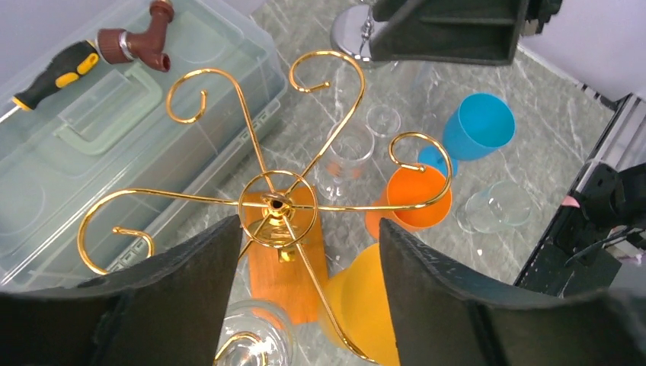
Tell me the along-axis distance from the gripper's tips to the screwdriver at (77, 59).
Approximately 0.254 m.
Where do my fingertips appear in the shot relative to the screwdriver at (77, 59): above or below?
The fingertips appear below the screwdriver at (77, 59) in the shot.
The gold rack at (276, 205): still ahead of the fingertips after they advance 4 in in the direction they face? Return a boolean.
false
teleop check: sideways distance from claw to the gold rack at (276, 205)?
Best guess: 0.026 m to the left.
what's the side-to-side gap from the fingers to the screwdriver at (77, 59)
0.270 m to the left, approximately.
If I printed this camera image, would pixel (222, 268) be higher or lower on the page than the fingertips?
In the camera image, pixel (222, 268) appears lower than the fingertips.
